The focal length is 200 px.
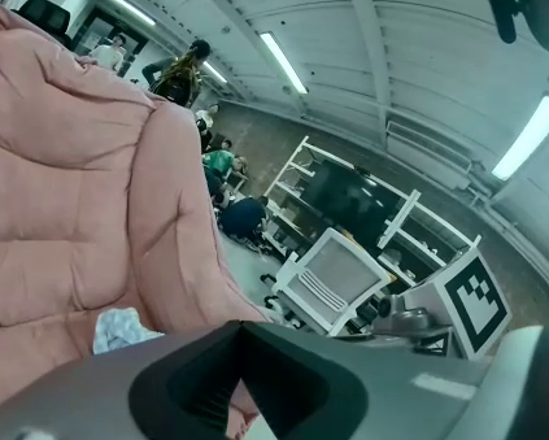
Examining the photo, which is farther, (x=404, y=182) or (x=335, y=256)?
(x=404, y=182)

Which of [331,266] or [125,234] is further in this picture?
[331,266]

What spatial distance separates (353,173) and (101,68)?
325.4 cm

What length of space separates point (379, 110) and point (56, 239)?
3.632 metres

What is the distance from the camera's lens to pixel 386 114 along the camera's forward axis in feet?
8.882

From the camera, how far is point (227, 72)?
4456 millimetres

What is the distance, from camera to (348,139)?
3847mm

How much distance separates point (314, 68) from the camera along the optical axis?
2947mm

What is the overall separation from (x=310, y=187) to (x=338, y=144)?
4.573ft

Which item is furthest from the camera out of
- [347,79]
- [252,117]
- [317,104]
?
[252,117]

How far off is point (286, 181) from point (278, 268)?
6.519 feet

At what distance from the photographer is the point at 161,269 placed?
0.364 metres

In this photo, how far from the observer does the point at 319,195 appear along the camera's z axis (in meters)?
3.242

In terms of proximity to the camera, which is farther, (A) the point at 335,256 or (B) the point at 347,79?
(B) the point at 347,79

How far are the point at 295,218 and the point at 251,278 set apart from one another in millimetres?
1679

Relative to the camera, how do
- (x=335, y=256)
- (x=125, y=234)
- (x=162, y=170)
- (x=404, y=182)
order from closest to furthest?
(x=125, y=234)
(x=162, y=170)
(x=335, y=256)
(x=404, y=182)

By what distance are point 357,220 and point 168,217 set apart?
9.517 feet

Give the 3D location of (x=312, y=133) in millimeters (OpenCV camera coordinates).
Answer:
(885, -1959, 4293)

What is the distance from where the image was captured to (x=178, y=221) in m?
0.410

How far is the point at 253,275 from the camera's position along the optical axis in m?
2.202

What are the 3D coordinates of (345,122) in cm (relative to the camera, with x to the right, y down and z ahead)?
(156.3, -206.0, 395.2)

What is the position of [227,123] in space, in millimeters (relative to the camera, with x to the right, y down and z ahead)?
(-1365, -2997, 5607)

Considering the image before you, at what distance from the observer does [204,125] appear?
285.9cm
